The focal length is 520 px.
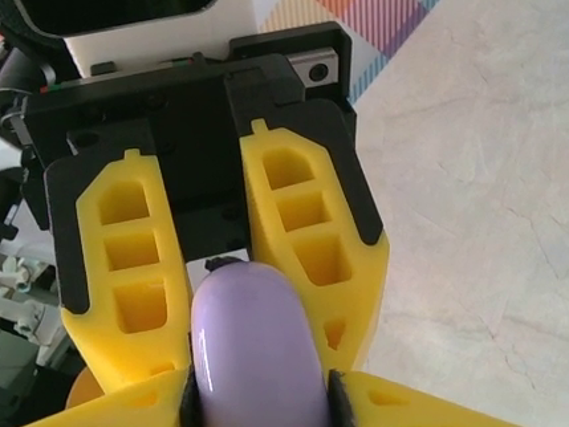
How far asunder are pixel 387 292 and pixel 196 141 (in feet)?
1.396

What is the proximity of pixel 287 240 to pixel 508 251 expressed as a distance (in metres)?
0.383

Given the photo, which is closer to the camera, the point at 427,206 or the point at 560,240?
the point at 560,240

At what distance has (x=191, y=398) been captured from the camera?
8.1cm

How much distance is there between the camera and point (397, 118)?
25.80 inches

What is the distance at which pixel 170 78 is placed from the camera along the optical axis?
130mm

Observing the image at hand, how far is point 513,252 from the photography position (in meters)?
0.442

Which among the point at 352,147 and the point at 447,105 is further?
the point at 447,105

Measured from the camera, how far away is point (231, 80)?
0.129 m

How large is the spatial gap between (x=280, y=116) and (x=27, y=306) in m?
1.398

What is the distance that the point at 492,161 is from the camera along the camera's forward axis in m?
0.502

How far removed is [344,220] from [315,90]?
0.181ft

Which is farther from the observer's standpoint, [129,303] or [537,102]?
[537,102]

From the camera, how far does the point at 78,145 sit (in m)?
0.125

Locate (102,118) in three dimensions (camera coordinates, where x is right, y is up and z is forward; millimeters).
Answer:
(-46, 24, 129)

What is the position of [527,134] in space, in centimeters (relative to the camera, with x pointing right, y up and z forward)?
(22.1, 7.2, 48.4)

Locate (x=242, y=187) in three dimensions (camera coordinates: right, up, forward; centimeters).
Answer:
(-1.3, 0.8, 15.7)

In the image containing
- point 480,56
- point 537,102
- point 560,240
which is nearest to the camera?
point 560,240

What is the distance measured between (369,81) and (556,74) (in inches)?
13.89

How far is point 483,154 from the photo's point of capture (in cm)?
51.6

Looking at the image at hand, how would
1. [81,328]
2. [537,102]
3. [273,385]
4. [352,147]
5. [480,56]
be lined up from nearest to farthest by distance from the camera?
[273,385]
[81,328]
[352,147]
[537,102]
[480,56]

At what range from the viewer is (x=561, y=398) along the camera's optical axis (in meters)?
0.362
